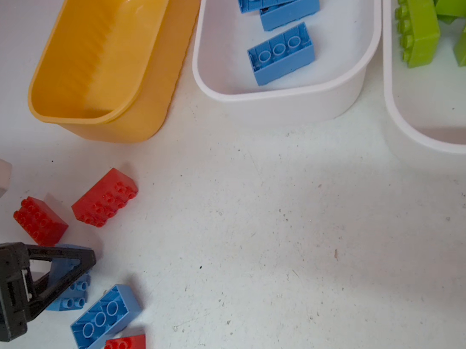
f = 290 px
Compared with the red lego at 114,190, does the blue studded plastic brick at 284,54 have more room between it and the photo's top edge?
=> No.
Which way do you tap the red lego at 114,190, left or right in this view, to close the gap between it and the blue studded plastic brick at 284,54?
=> Right.
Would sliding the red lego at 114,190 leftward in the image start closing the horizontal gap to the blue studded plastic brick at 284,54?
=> No.
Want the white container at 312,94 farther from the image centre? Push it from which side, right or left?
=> Left.
